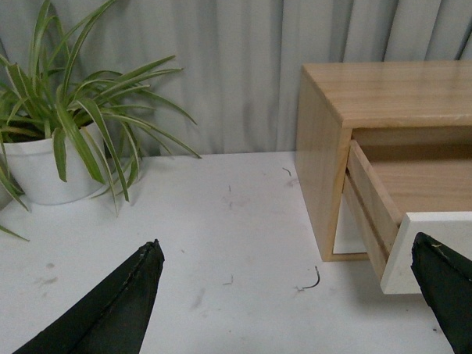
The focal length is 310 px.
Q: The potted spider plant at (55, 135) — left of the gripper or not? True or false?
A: true
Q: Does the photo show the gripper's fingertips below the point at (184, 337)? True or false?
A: false
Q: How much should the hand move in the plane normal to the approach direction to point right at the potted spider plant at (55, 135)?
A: left by 277 mm; down by 102 mm
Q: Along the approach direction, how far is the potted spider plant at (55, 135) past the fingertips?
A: 317 mm
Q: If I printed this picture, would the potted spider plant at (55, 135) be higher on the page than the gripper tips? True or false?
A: true
